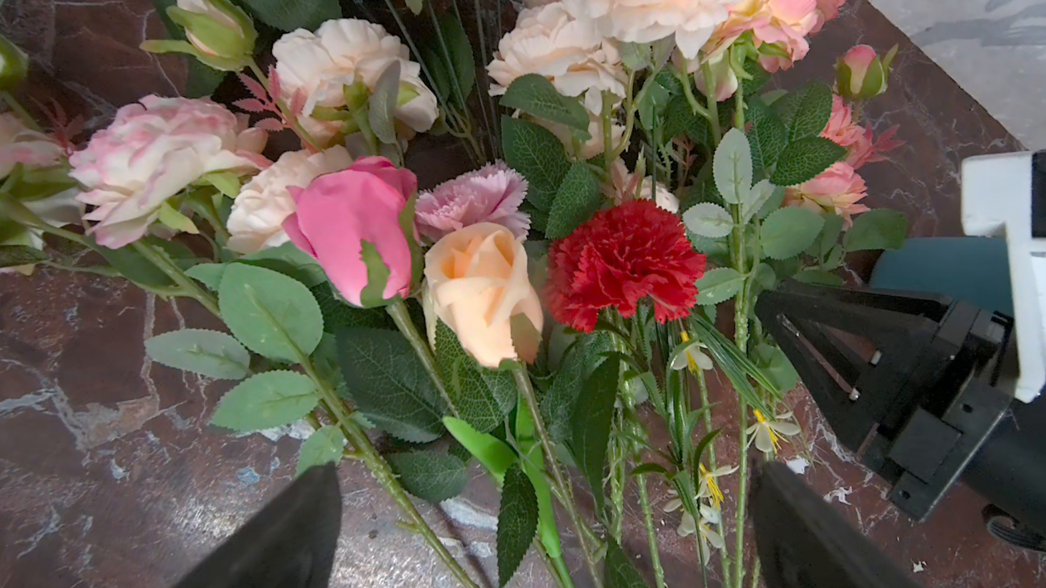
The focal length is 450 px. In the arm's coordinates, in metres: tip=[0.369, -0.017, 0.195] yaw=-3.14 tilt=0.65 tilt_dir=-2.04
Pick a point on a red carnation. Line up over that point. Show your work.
Red carnation: pixel (629, 257)
Where the gripper would land: (461, 376)
Gap right in the picture: about 0.066 m
Gap up in the picture: about 0.050 m
Picture right, in the arm's axes = (cos(yaw), sin(yaw)) = (cos(-3.14), sin(-3.14)) = (-1.000, -0.002)
Picture up, in the arm's axes = (-sin(yaw), cos(yaw)) = (0.002, -1.000)
Move = gap right * picture right + gap up * picture up = 0.066 * (-1.000, -0.002) + 0.050 * (0.002, -1.000) = (-0.066, -0.050) m
New position = tip + move = (0.369, -0.017) + (-0.066, -0.050) = (0.303, -0.067) m
Distance to move = sqrt((-0.066)^2 + (-0.050)^2) = 0.083 m
Lined up before the move (within 0.02 m)? 0.083 >= 0.02, so no
